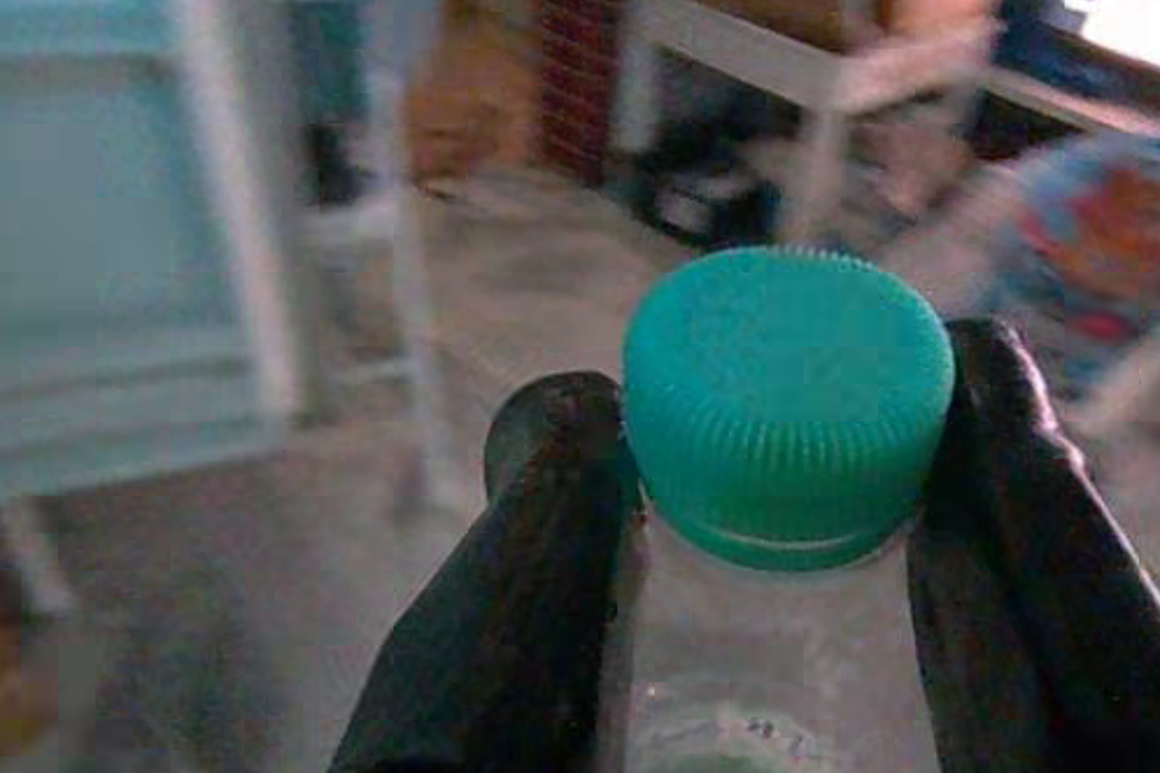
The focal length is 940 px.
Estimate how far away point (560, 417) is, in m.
0.09
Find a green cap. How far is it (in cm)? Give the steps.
Position in the image: (790, 396)
Opposite edges: (623, 392), (942, 428)
Size in pixels = √((942 - 623)² + (428 - 392)²) = 321 px
Physical size ≈ 2.7 cm
Distance = focal length × physical size / size in pixels = 940 × 2.7 / 321 = 7.9 cm
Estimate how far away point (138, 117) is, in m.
0.65
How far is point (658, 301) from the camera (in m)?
0.09
